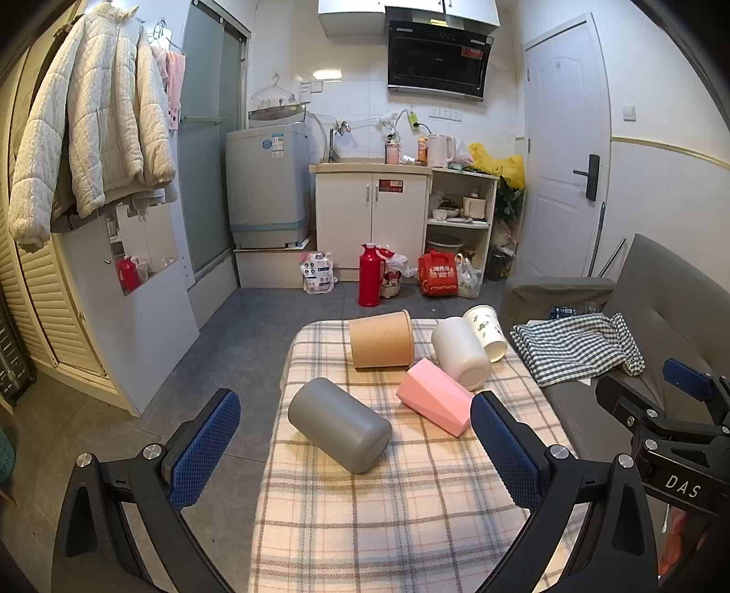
Which way, right or left in the image, would the grey cup at <339, 425> be shoved if the white cup at <460, 351> were pushed straight into it?
A. right
B. left
=> B.
Suppose the brown paper cup at <383, 338> and the grey cup at <339, 425> were shifted, keeping their distances from the camera, so it looked straight through both. Which would be in front, the brown paper cup at <383, 338> or the grey cup at <339, 425>?
A. the brown paper cup
B. the grey cup
=> B.
If the picture were flipped upside down, would the pink faceted cup at <436, 403> be below the red thermos?
A. no
B. yes
=> A.
If this photo were printed on thin paper and viewed from the back against a light, which side would the printed paper cup at <487, 332> be on, right or left?
A. left
B. right
=> A.
To help a person at the camera spot the grey cup at <339, 425>, should I tell them it's left or right of the white cup at <460, 351>?
A. right
B. left
=> B.
